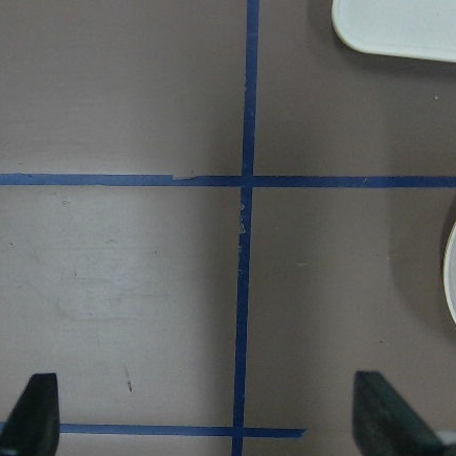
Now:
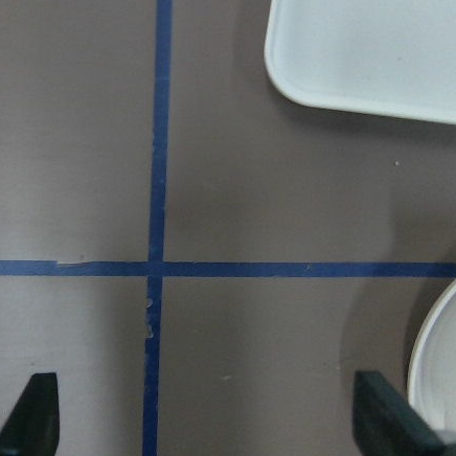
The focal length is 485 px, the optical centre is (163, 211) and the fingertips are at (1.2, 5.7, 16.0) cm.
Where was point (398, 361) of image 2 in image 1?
[435, 254]
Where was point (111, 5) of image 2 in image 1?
out of view
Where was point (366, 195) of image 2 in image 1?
[412, 123]
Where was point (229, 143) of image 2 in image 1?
[304, 84]
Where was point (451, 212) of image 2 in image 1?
out of view
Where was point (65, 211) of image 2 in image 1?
[179, 137]
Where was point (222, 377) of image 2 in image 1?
[298, 264]
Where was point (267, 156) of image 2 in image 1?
[333, 93]
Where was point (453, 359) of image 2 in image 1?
out of view
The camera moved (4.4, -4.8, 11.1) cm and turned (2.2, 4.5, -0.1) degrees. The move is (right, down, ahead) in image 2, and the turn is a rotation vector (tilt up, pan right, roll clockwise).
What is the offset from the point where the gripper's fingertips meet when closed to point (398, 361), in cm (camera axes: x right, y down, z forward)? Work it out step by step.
Same point in image 1: (435, 254)
Lens distortion: small
With the camera's turn undone = (435, 254) rotated by (-2.2, -4.5, 0.1) degrees = (388, 271)
Shift in y = 271 − 361 = -90 px
Pixels from centre = 271 − 211 = 60 px
Depth = (focal length × move down − pixels from centre × move ahead) / shift = (485 × (-4.8) − 60 × 11.1) / (-90) = (-2328 − 666) / (-90) = -2994 / (-90) = 33.3 cm
Right of the camera = (x − centre x) × depth / focal length = (398 − 163) × 33.3 / 485 = 16.1 cm
Down from the camera = (y − centre y) × depth / focal length = (361 − 211) × 33.3 / 485 = 10.3 cm
From the fingertips = (right, down, depth) − fingertips = (16.1, 10.3, 33.3) − (1.2, 5.7, 16.0) = (14.9, 4.6, 17.3) cm
Between the fingers? no
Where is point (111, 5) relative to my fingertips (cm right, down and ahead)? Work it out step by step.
Same point in image 1: out of view, so can't triangulate
Depth by eye ≈ 29.7 cm
Right of the camera = (x − centre x) × depth / focal length = (111 − 163) × 29.7 / 485 = -3.2 cm
Down from the camera = (y − centre y) × depth / focal length = (5 − 211) × 29.7 / 485 = -12.6 cm
From the fingertips = (right, down, depth) − fingertips = (-3.2, -12.6, 29.7) − (1.2, 5.7, 16.0) = (-4.4, -18.3, 13.7) cm
Between the fingers? no
